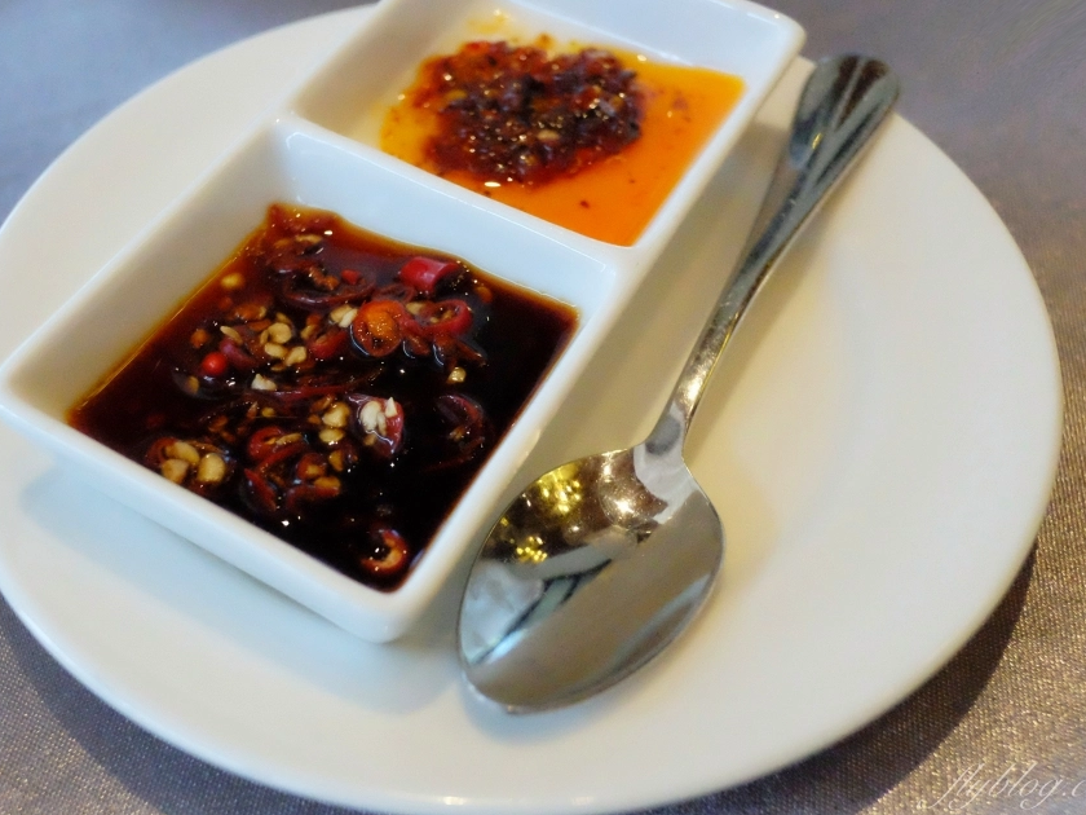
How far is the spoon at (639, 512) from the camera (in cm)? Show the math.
Edges: (896, 76), (472, 684)
Real size across the line of sight ≈ 11.7 cm
Apparent size = √((896 - 472)² + (684 - 76)²) = 741 px
Focal length ≈ 990 px
Distance = focal length × real size / apparent size = 990 × 11.7 / 741 = 15.6 cm
